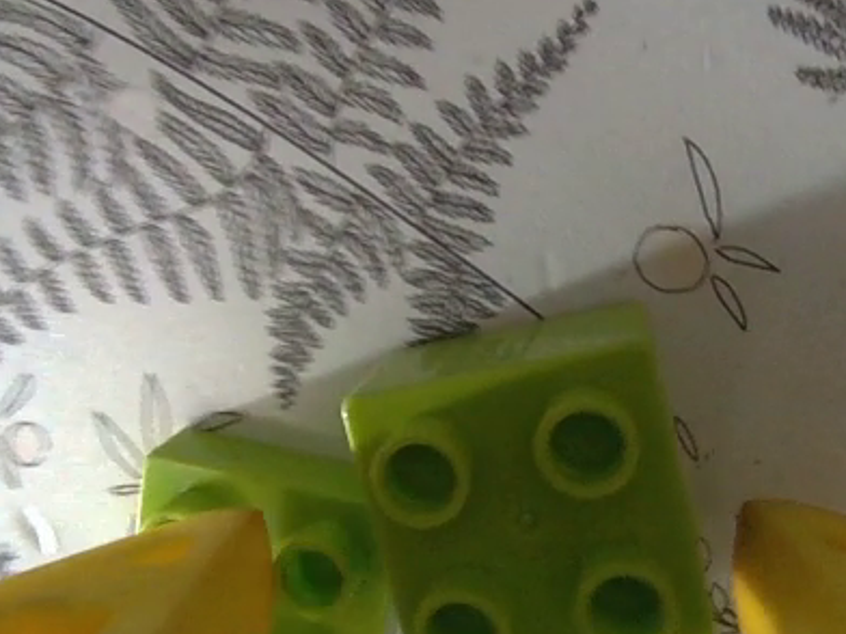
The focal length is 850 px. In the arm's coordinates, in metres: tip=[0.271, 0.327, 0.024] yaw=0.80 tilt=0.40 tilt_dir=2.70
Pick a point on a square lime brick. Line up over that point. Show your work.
Square lime brick: at (521, 497)
Going straight down, the gripper lands at: (504, 546)
Gap right in the picture: about 0.003 m
Gap up in the picture: about 0.008 m
Picture right, in the arm's axes = (cos(yaw), sin(yaw)) = (cos(0.80), sin(0.80)) = (0.697, 0.717)
Picture up, in the arm's axes = (-sin(yaw), cos(yaw)) = (-0.717, 0.697)
Move = gap right * picture right + gap up * picture up = 0.003 * (0.697, 0.717) + 0.008 * (-0.717, 0.697) = (-0.004, 0.008) m
New position = tip + move = (0.271, 0.327) + (-0.004, 0.008) = (0.267, 0.335) m
Distance to move = sqrt((-0.004)^2 + 0.008^2) = 0.009 m
Already lined up (within 0.02 m)? 0.009 < 0.02, so yes
